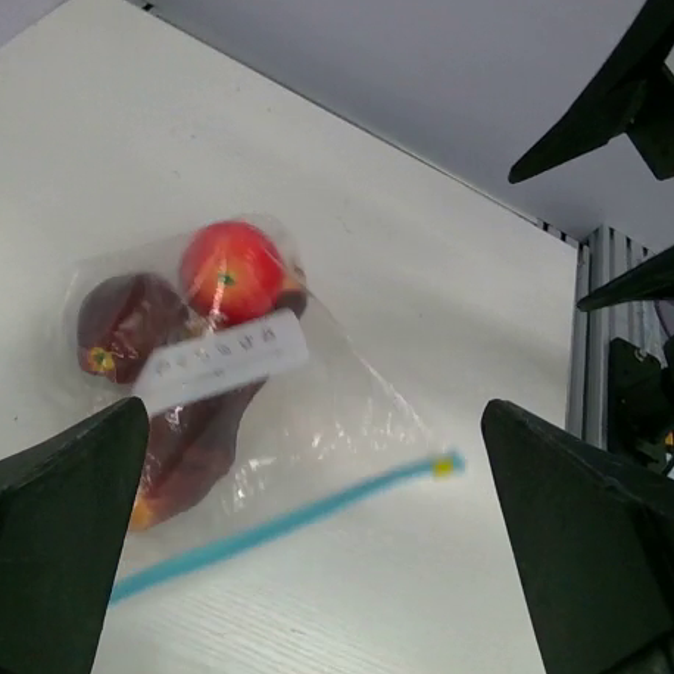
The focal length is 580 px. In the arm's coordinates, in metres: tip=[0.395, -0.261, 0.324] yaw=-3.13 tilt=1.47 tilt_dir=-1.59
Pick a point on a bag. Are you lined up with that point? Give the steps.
Bag: at (275, 424)
Going straight down, the gripper lands at: (171, 605)
Offset right in the picture: about 0.064 m
Offset up in the picture: about 0.145 m
Picture right, in the arm's axes = (cos(yaw), sin(yaw)) = (cos(-3.13), sin(-3.13)) = (-1.000, -0.012)
Picture up, in the arm's axes = (-sin(yaw), cos(yaw)) = (0.012, -1.000)
Move = offset right * picture right + offset up * picture up = 0.064 * (-1.000, -0.012) + 0.145 * (0.012, -1.000) = (-0.062, -0.146) m
New position = tip + move = (0.395, -0.261) + (-0.062, -0.146) = (0.333, -0.407) m
Distance to move = sqrt((-0.062)^2 + (-0.146)^2) = 0.159 m
Lined up (within 0.02 m)? 0.159 >= 0.02, so no
